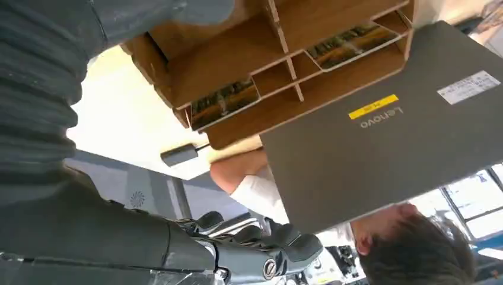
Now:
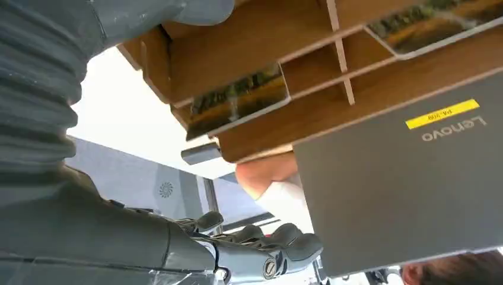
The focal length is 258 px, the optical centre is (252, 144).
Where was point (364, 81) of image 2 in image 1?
[307, 86]
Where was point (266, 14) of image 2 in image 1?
[238, 41]
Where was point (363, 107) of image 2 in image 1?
[310, 103]
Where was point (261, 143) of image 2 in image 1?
[240, 133]
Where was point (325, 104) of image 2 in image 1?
[284, 102]
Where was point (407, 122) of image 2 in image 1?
[350, 114]
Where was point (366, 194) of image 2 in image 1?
[322, 172]
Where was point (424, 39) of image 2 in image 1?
[336, 59]
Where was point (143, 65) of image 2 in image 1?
[155, 79]
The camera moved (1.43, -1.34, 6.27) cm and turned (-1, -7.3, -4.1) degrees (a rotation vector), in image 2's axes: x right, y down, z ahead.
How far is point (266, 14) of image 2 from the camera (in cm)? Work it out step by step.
In image 1: (238, 41)
Lens distortion: small
With the camera's turn undone = (238, 41) rotated by (1, 7.3, 4.1) degrees = (279, 36)
Parallax in y = 36 - 14 = 22 px
Pixels from centre = 36 - 144 = -108 px
Depth = (focal length × move down - pixels from centre × move ahead) / parallax = (258 × (-1.34) - (-108) × 6.27) / 22 = (-345.72 - (-677.16)) / 22 = 331.44 / 22 = 15.1 cm
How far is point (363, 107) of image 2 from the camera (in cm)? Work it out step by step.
In image 1: (310, 103)
Lens distortion: small
With the camera's turn undone = (310, 103) rotated by (1, 7.3, 4.1) degrees = (349, 102)
Parallax in x = 349 - 363 = -14 px
Pixels from centre = 349 - 252 = 97 px
Depth = (focal length × move right - pixels from centre × move ahead) / parallax = (258 × 1.43 - 97 × 6.27) / (-14) = (368.94 - 608.19) / (-14) = -239.25 / (-14) = 17.1 cm
